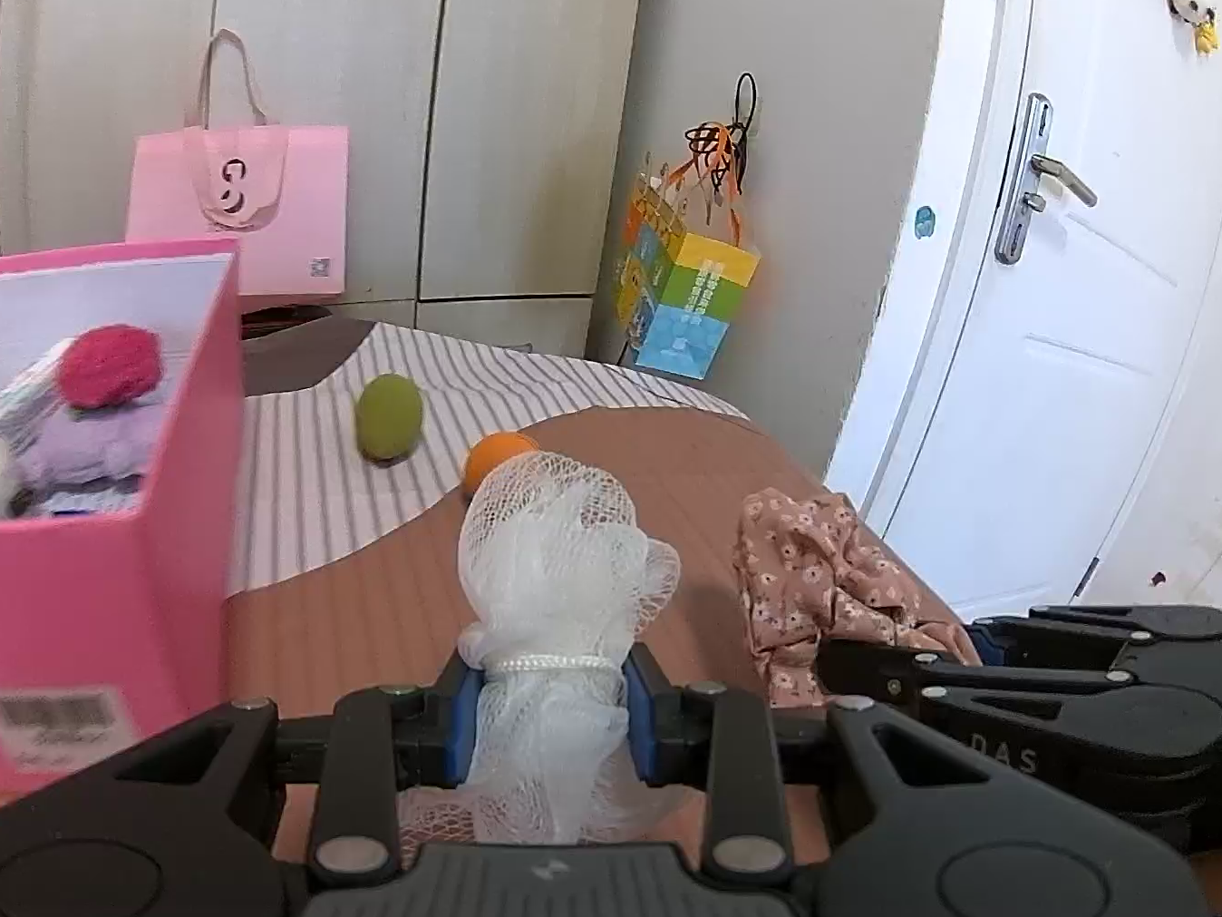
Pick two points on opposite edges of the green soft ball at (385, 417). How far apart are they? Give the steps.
Real size ≈ 3.6 cm
Edge pixels: (355, 417), (421, 417)
Apparent size = 421 - 355 = 66 px
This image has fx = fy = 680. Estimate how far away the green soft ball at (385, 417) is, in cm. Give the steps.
Distance from the camera = focal length · real size / apparent size = 680 · 3.6 / 66 = 37.1 cm
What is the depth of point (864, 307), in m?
0.659
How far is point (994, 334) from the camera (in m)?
0.694
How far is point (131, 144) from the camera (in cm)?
74.7
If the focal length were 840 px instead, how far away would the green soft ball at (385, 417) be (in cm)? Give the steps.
Distance from the camera = focal length · real size / apparent size = 840 · 3.6 / 66 = 45.8 cm
